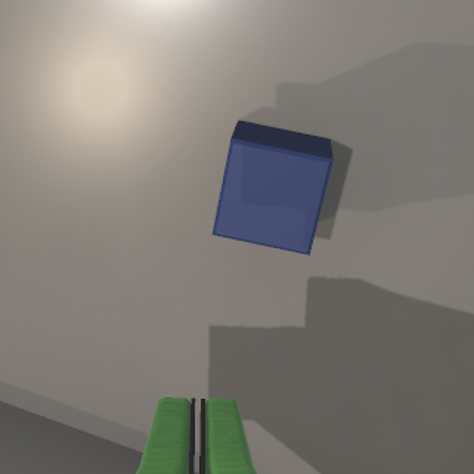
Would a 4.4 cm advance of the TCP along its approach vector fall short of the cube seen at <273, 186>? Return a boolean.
true

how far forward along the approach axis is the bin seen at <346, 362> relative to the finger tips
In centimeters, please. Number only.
12.8

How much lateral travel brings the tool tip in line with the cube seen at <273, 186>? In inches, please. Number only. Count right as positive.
+0.9

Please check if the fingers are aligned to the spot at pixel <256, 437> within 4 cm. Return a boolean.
false

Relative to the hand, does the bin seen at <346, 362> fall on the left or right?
right

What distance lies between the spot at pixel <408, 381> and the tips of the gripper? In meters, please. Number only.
0.158

